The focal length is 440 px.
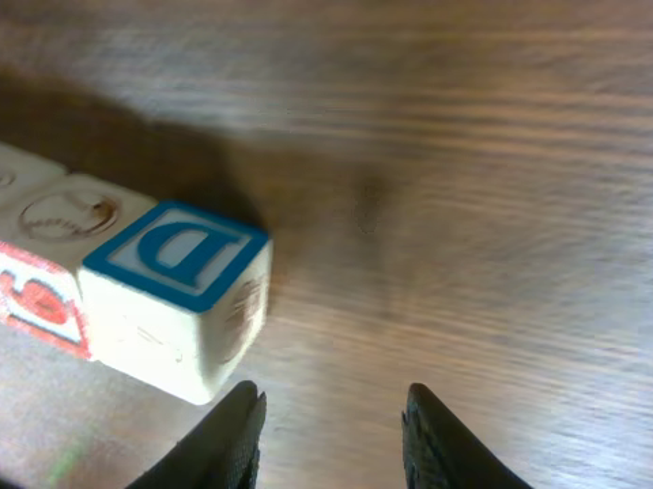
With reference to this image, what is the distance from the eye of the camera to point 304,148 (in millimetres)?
90

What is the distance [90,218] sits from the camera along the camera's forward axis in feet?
0.336

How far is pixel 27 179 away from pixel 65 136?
0.048 ft

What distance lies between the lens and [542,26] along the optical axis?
0.065 meters

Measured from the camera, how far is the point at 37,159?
0.119 meters

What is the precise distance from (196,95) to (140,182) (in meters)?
0.031

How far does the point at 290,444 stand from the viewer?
153 mm

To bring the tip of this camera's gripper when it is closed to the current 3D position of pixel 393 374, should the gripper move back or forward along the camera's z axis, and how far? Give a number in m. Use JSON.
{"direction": "forward", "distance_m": 0.021}

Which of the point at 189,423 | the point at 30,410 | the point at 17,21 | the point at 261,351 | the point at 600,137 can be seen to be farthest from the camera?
the point at 30,410

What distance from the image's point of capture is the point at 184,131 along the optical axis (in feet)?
0.322

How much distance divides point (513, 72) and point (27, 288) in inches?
4.23

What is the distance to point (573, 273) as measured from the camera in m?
0.084

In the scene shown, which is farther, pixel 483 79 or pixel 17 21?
pixel 17 21

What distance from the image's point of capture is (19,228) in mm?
97

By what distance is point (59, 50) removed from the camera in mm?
98

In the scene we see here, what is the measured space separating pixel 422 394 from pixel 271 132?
60mm

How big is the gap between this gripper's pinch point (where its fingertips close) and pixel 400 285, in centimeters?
3.0

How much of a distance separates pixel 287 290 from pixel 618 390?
0.257 ft

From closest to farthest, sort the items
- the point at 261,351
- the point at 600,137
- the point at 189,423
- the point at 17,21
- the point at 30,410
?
1. the point at 600,137
2. the point at 17,21
3. the point at 261,351
4. the point at 189,423
5. the point at 30,410

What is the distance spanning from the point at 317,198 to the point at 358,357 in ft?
0.154

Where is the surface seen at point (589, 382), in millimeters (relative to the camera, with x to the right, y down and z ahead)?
(58, 30, 96)

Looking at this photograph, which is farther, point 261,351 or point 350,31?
point 261,351

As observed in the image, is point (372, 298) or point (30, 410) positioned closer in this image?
point (372, 298)

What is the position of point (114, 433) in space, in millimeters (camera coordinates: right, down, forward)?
(-97, 87, 202)

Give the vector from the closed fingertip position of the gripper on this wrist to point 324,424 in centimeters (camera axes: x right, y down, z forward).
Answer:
(-0.1, 2.3, 4.5)

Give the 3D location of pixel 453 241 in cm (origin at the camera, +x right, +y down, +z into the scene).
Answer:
(2.6, -0.1, 8.9)

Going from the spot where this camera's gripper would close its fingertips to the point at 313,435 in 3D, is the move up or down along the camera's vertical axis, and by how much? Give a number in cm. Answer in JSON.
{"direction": "down", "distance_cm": 2.8}
